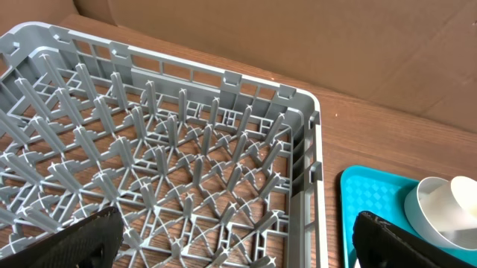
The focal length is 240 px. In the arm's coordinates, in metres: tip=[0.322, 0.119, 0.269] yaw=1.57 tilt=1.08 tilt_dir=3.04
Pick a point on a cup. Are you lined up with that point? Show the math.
Cup: at (449, 204)
Going straight down, the gripper lands: below the image
Gap right in the image ~ 0.370 m
Gap up in the image ~ 0.100 m
Image right, in the arm's axes = (cos(yaw), sin(yaw)) = (cos(1.57), sin(1.57)) = (0.001, 1.000)
Image up, in the arm's axes = (-sin(yaw), cos(yaw)) = (-1.000, 0.001)
Move = gap right * image right + gap up * image up = 0.370 * (0.001, 1.000) + 0.100 * (-1.000, 0.001) = (-0.100, 0.370) m
New position = tip + move = (0.322, 0.119) + (-0.100, 0.370) = (0.222, 0.489) m
Length of the move = sqrt((-0.100)**2 + 0.370**2) = 0.383 m
Lined up (within 0.02 m)? 0.383 >= 0.02, so no
